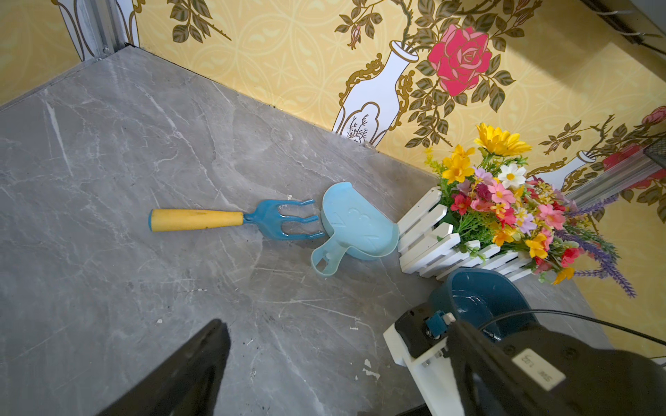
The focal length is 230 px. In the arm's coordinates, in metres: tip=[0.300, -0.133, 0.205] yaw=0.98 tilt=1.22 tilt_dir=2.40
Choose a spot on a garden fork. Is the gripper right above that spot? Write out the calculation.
Garden fork: at (234, 219)
Going straight down, the gripper lands at: (259, 384)
Offset right in the picture ≈ -0.070 m
Offset up in the picture ≈ 0.163 m
Picture right, in the arm's axes = (cos(yaw), sin(yaw)) = (cos(0.98), sin(0.98)) = (0.557, 0.830)
Picture up, in the arm's axes = (-sin(yaw), cos(yaw)) = (-0.830, 0.557)
Move = offset right · picture right + offset up · picture up = -0.070 · (0.557, 0.830) + 0.163 · (-0.830, 0.557) = (-0.174, 0.033) m
Target = tip + move = (0.300, -0.133) + (-0.174, 0.033) = (0.126, -0.100) m
Distance to move = √((-0.174)² + 0.033²) = 0.177 m
Lined up (within 0.02 m)? 0.177 ≥ 0.02, so no
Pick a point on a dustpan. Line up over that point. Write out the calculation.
Dustpan: at (356, 227)
Going straight down, the gripper lands at: (259, 384)
Offset right in the picture ≈ 0.123 m
Offset up in the picture ≈ 0.213 m
Picture right, in the arm's axes = (cos(yaw), sin(yaw)) = (cos(0.98), sin(0.98)) = (0.557, 0.830)
Picture up, in the arm's axes = (-sin(yaw), cos(yaw)) = (-0.830, 0.557)
Move = offset right · picture right + offset up · picture up = 0.123 · (0.557, 0.830) + 0.213 · (-0.830, 0.557) = (-0.108, 0.221) m
Target = tip + move = (0.300, -0.133) + (-0.108, 0.221) = (0.192, 0.088) m
Distance to move = √((-0.108)² + 0.221²) = 0.246 m
Already lined up (within 0.02 m)? 0.246 ≥ 0.02, so no
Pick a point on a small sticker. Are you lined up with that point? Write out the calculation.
Small sticker: at (538, 367)
Going straight down, the gripper lands at: (259, 384)
Offset right in the picture ≈ 0.106 m
Offset up in the picture ≈ -0.007 m (as if seen from straight overhead; perspective puts the point's pixel above the landing spot)
Picture right, in the arm's axes = (cos(yaw), sin(yaw)) = (cos(0.98), sin(0.98)) = (0.557, 0.830)
Picture up, in the arm's axes = (-sin(yaw), cos(yaw)) = (-0.830, 0.557)
Move = offset right · picture right + offset up · picture up = 0.106 · (0.557, 0.830) + (-0.007) · (-0.830, 0.557) = (0.065, 0.084) m
Target = tip + move = (0.300, -0.133) + (0.065, 0.084) = (0.365, -0.049) m
Distance to move = √(0.065² + 0.084²) = 0.106 m
Lined up (within 0.02 m)? 0.106 ≥ 0.02, so no
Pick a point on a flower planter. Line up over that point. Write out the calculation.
Flower planter: at (450, 237)
Going straight down, the gripper lands at: (259, 384)
Offset right in the picture ≈ 0.202 m
Offset up in the picture ≈ 0.145 m
Picture right, in the arm's axes = (cos(yaw), sin(yaw)) = (cos(0.98), sin(0.98)) = (0.557, 0.830)
Picture up, in the arm's axes = (-sin(yaw), cos(yaw)) = (-0.830, 0.557)
Move = offset right · picture right + offset up · picture up = 0.202 · (0.557, 0.830) + 0.145 · (-0.830, 0.557) = (-0.008, 0.248) m
Target = tip + move = (0.300, -0.133) + (-0.008, 0.248) = (0.292, 0.115) m
Distance to move = √((-0.008)² + 0.248²) = 0.248 m
Already lined up (within 0.02 m)? 0.248 ≥ 0.02, so no
